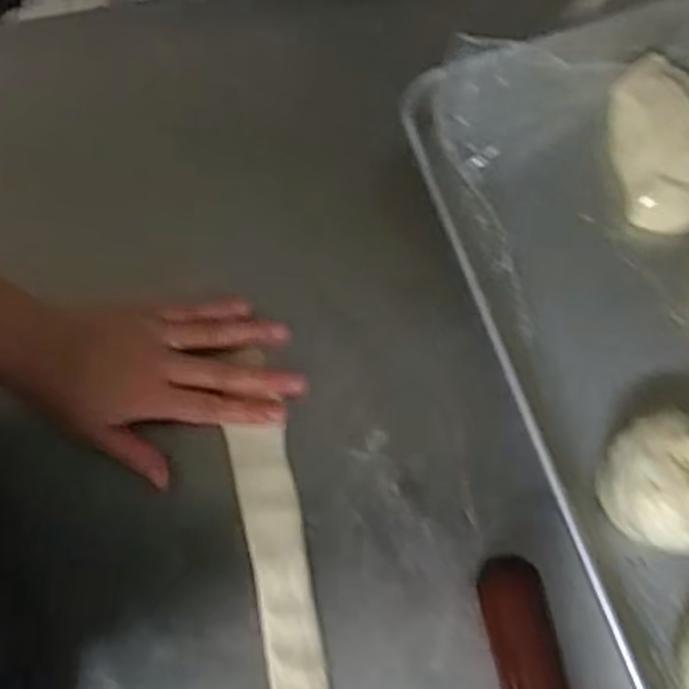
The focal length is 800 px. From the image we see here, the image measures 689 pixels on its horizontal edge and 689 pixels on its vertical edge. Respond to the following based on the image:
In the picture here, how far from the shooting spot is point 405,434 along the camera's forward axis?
505 millimetres

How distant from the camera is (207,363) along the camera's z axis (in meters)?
0.506

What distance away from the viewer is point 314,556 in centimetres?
49.7

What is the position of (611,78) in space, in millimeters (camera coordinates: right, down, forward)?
(185, -183, 550)

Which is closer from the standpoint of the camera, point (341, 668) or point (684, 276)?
point (341, 668)

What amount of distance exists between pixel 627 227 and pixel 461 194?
0.117 meters

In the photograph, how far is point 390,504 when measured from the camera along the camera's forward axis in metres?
0.497

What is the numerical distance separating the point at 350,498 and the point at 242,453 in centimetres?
7.3

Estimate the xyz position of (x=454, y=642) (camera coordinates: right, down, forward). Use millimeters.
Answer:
(67, 182, 474)

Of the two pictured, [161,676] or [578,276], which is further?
[578,276]

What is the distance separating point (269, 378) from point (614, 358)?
0.738ft

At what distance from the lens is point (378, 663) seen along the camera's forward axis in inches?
18.72

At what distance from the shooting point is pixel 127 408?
496 millimetres

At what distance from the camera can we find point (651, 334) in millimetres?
519

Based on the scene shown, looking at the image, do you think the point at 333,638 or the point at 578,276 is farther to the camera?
the point at 578,276

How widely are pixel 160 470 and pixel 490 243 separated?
256 millimetres

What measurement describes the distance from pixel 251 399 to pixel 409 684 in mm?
199

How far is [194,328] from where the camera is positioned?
0.518 m

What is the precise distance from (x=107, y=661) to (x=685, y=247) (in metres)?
0.454

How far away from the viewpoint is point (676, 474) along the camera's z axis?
1.452 feet

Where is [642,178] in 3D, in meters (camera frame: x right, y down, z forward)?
(0.198, -0.109, 0.522)
